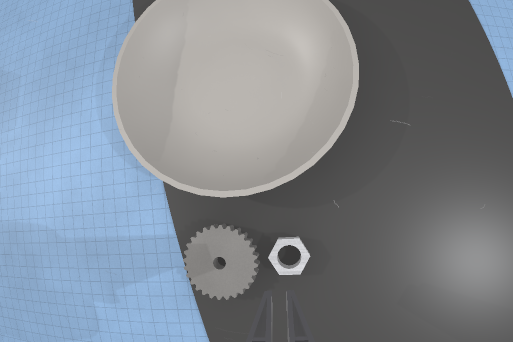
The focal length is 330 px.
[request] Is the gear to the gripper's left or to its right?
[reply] left
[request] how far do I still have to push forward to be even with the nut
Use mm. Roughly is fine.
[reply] 47 millimeters
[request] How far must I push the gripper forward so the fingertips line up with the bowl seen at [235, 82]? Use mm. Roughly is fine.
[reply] 92 millimeters
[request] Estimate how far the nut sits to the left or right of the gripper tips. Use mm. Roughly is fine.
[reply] right 3 millimeters
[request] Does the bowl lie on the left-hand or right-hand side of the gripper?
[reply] left
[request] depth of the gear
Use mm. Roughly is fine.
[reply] 170 millimeters
